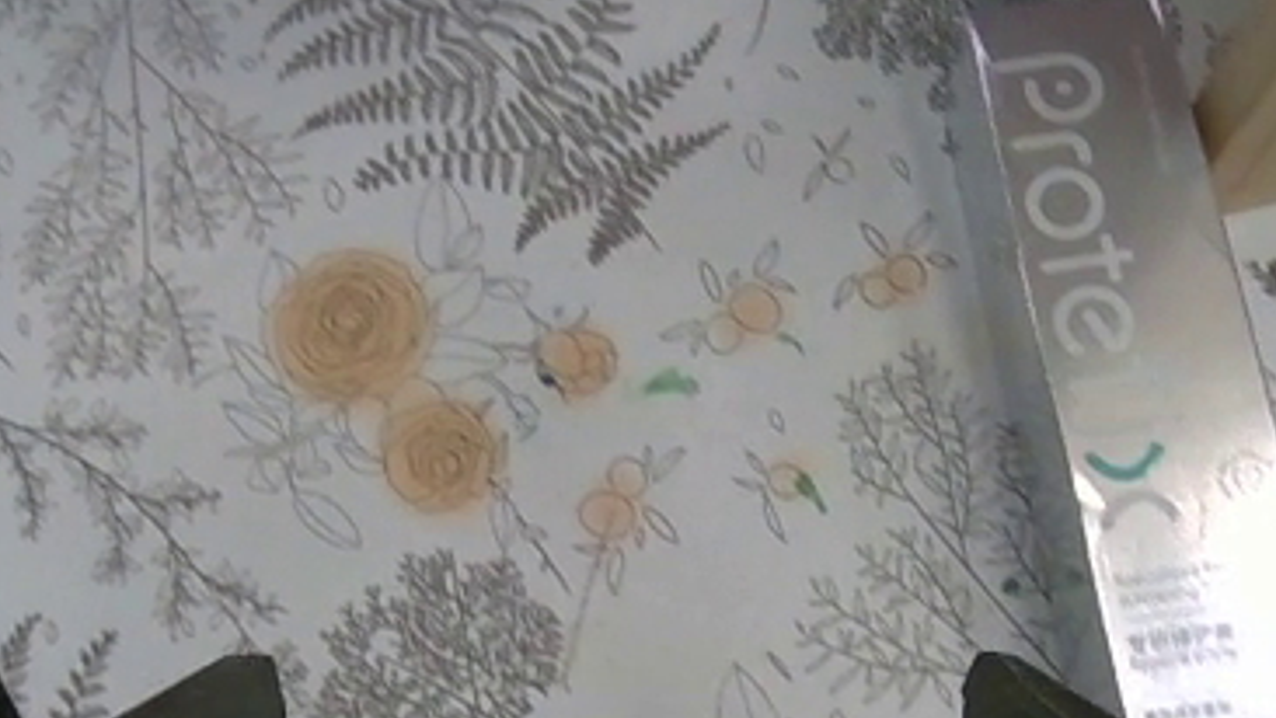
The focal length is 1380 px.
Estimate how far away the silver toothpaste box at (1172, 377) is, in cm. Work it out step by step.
True size ≈ 4.8 cm
Opposite edges: (1020, 417), (1256, 356)
Apparent size = √((1256 - 1020)² + (417 - 356)²) = 244 px
Depth = focal length × true size / apparent size = 1380 × 4.8 / 244 = 27.1 cm
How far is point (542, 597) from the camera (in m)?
0.314
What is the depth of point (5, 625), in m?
0.323
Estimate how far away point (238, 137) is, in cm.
35.0
